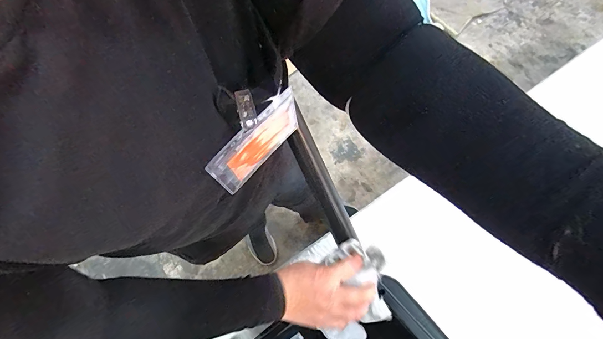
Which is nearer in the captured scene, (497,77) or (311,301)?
(497,77)

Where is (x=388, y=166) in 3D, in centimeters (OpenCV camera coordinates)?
(37.9, -1.3, 136.9)

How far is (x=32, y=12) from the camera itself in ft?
0.443

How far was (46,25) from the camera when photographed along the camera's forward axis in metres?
0.140

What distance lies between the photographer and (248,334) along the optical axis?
1.971 ft

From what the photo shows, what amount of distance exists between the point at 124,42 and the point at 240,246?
1.253 m

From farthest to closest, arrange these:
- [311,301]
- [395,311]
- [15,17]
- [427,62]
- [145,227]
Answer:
[395,311]
[311,301]
[145,227]
[427,62]
[15,17]

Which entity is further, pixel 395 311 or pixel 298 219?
pixel 298 219

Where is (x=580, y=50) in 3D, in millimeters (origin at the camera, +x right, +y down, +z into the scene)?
(1332, -570, 1497)

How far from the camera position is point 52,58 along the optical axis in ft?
0.482

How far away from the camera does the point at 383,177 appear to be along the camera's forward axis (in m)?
1.390

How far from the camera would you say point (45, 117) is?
15.7 centimetres

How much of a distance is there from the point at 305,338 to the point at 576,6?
2.022 m

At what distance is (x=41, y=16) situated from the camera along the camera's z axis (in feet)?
0.450

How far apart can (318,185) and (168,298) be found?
24.0 centimetres

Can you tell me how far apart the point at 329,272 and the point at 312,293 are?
36mm

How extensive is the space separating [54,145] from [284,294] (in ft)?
1.063

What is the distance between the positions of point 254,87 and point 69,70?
10.7cm

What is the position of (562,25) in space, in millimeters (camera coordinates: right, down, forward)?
(1285, -707, 1542)

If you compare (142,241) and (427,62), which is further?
(142,241)

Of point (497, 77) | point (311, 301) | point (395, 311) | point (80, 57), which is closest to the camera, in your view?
point (80, 57)

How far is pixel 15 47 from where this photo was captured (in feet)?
0.450

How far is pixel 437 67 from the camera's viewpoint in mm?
215
